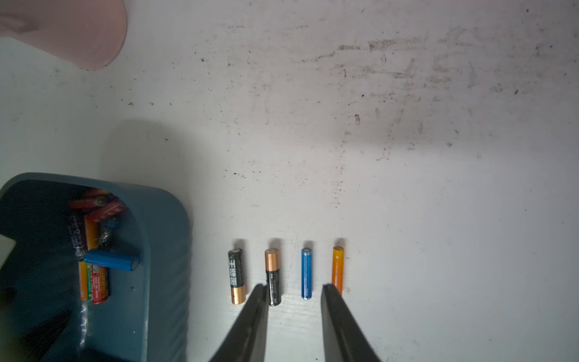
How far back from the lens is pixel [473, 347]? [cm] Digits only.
17.9
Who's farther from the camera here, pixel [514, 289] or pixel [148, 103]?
pixel [148, 103]
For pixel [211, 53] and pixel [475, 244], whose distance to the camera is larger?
pixel [211, 53]
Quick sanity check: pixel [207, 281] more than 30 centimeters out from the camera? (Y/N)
N
